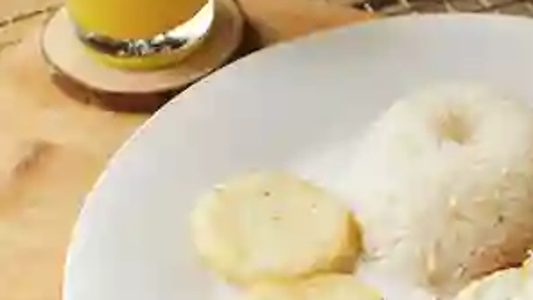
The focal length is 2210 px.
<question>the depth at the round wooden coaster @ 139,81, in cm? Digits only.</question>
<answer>91.2</answer>
